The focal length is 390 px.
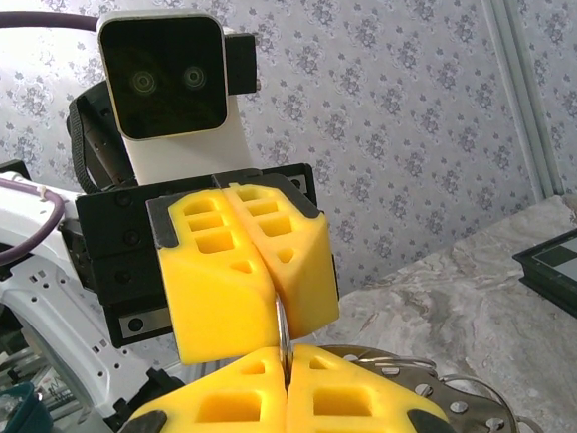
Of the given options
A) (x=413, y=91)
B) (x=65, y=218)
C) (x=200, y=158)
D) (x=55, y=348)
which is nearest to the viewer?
(x=200, y=158)

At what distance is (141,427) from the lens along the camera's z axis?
0.195ft

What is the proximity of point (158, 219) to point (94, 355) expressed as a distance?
38.2cm

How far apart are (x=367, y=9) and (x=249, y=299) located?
73.2 centimetres

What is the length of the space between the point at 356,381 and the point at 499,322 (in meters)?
0.526

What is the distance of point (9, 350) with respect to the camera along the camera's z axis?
1.242 metres

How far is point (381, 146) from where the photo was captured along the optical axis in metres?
0.751

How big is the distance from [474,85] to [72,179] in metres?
0.769

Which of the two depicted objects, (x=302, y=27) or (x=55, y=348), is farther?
(x=302, y=27)

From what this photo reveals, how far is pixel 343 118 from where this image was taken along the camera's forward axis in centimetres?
73.0

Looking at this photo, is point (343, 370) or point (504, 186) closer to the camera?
point (343, 370)

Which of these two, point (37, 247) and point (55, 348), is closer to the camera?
point (37, 247)

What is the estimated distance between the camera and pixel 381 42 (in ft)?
2.326

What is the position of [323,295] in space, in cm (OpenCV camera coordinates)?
(1.0, 2.2, 10.7)

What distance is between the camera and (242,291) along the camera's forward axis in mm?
92

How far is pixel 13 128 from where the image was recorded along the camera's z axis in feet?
2.160

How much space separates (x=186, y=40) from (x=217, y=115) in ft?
0.099

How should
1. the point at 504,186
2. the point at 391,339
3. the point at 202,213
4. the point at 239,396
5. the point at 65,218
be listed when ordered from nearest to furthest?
the point at 239,396 → the point at 202,213 → the point at 65,218 → the point at 391,339 → the point at 504,186

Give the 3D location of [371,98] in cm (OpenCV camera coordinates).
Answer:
(15.5, -22.1, 72.9)

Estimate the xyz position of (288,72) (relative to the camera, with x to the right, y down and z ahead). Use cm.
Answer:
(0.1, -25.9, 70.0)

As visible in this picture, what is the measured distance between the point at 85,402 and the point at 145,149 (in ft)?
1.319

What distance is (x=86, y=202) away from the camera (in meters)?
0.143

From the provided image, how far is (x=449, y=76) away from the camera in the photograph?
73.7 centimetres
